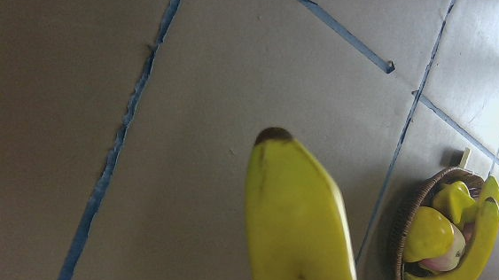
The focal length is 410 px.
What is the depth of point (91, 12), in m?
0.277
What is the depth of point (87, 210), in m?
0.307
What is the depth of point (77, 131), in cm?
28.9
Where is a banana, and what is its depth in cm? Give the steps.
Position in the image: (304, 276)
Edges: (249, 247), (348, 233)
Span in pixels = √((348 − 249)² + (247 − 233)²) = 100 px
Actual span ≈ 3.0 cm
Distance from the camera = focal length × actual span / span in pixels = 410 × 3.0 / 100 = 12.3 cm
